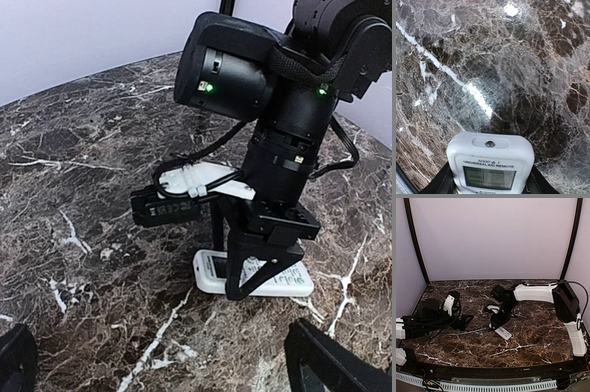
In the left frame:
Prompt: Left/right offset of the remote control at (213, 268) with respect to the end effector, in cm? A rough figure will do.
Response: Close to 5 centimeters to the right.

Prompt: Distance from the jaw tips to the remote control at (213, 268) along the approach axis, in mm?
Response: Roughly 154 millimeters ahead of the tips.

